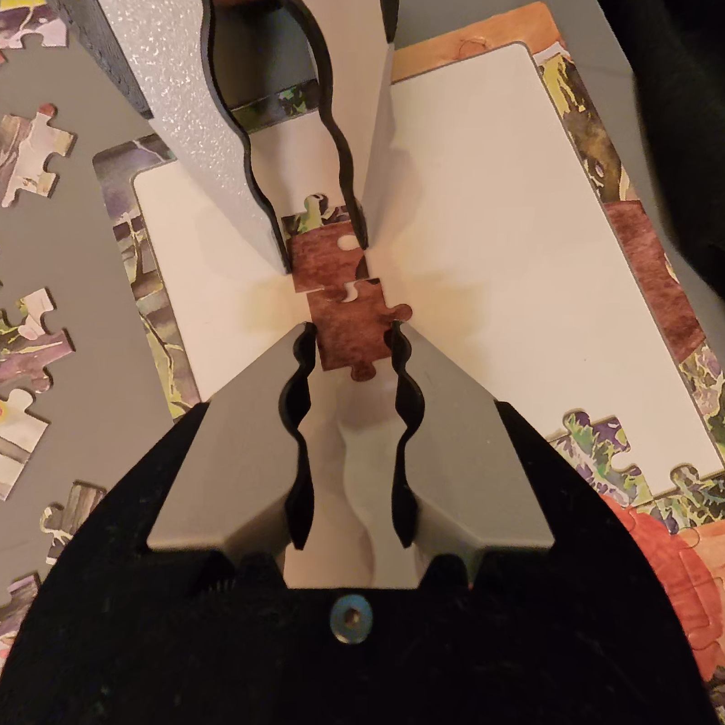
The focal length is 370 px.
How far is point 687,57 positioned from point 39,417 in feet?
1.000

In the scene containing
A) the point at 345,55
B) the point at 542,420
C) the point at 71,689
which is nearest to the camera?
the point at 71,689

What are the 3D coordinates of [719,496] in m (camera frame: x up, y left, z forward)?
(-0.053, -0.140, 0.144)

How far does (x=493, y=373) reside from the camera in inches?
5.94

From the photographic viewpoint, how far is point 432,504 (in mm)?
70

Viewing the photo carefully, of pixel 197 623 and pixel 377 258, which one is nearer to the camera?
pixel 197 623

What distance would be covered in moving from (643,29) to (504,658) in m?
0.245

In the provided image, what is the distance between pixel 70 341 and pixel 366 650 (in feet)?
0.551

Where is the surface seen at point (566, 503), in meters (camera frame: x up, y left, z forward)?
(-0.027, -0.039, 0.071)

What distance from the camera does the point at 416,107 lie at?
0.544 ft

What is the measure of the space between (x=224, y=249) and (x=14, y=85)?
12.6 cm

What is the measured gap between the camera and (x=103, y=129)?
0.539 feet

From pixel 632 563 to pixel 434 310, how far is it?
109 millimetres

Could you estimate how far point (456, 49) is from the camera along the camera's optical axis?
0.555ft

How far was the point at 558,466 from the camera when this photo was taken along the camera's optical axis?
78 millimetres

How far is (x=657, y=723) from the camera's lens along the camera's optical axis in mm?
41

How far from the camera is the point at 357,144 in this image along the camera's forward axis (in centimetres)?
12.2

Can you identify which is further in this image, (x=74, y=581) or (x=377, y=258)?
(x=377, y=258)

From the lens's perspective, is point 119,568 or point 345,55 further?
point 345,55

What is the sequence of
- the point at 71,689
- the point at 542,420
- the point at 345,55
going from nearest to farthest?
the point at 71,689, the point at 345,55, the point at 542,420

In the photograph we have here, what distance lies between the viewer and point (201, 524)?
65 millimetres

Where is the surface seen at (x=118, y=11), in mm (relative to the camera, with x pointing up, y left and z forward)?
(87, 61, 92)

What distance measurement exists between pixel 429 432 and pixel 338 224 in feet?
0.354
